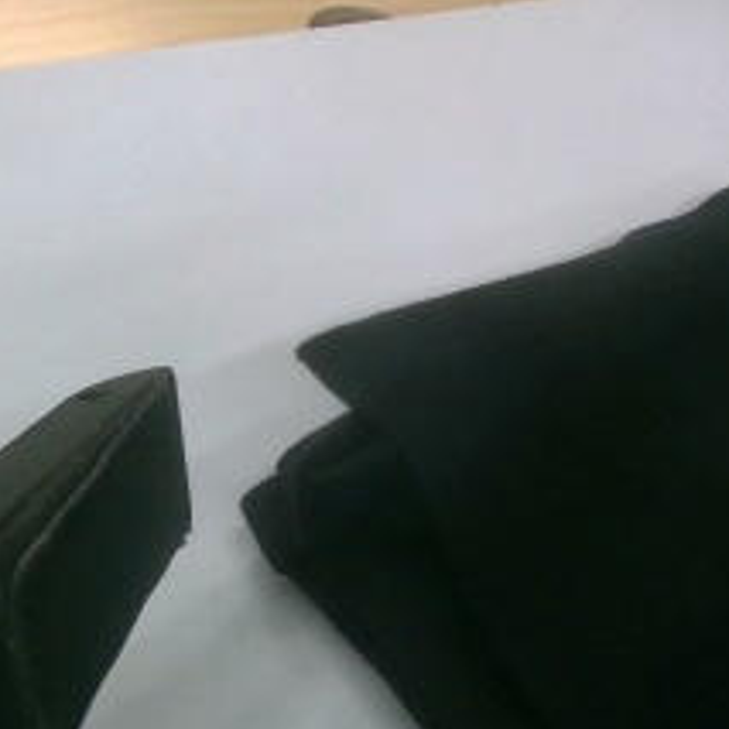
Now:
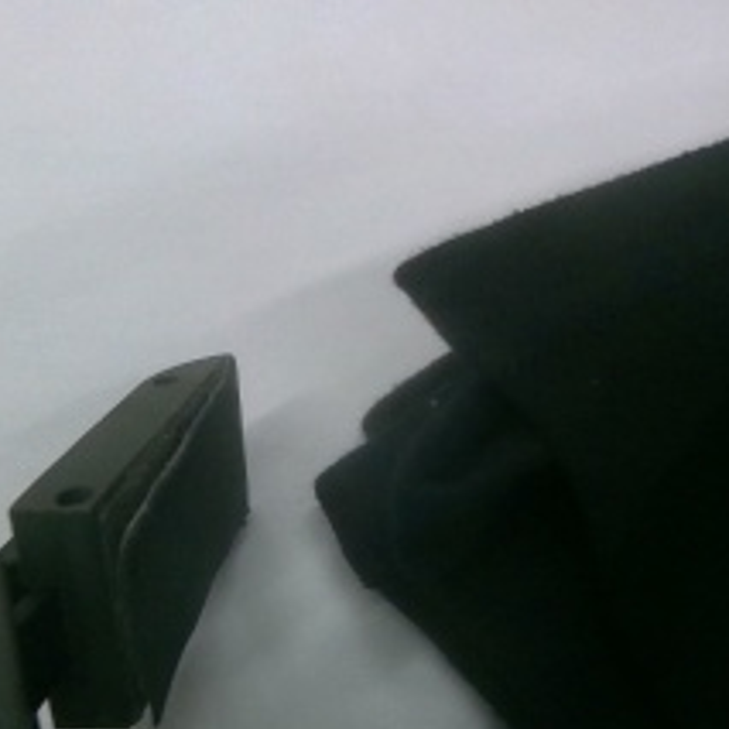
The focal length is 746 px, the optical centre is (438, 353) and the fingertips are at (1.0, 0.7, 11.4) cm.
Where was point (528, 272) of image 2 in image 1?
[400, 353]
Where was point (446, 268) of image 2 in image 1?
[338, 348]
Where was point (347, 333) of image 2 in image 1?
[263, 395]
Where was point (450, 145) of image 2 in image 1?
[346, 254]
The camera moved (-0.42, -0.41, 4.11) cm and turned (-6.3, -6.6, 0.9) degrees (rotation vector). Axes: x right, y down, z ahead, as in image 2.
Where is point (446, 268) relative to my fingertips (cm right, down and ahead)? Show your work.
In image 1: (338, 348)
Lens distortion: small
Without the rotation = (338, 348) rotated by (6.3, 6.6, -0.9) degrees = (424, 267)
Parallax in x = 424 - 446 = -22 px
Pixels from centre = 424 - 438 = -14 px
Depth = (focal length * move right - pixels from centre * move ahead) / parallax = (746 * (-0.42) - (-14) * 4.11) / (-22) = (-313.32 - (-57.54)) / (-22) = -255.78 / (-22) = 11.6 cm
Right of the camera = (x - centre x) * depth / focal length = (446 - 438) * 11.6 / 746 = 0.1 cm
Down from the camera = (y - centre y) * depth / focal length = (268 - 353) * 11.6 / 746 = -1.3 cm
Offset = (right, down, depth) - fingertips = (0.1, -1.3, 11.6) - (1.0, 0.7, 11.4) = (-0.9, -2.0, 0.2) cm
Would the fingertips close on that exact spot? no
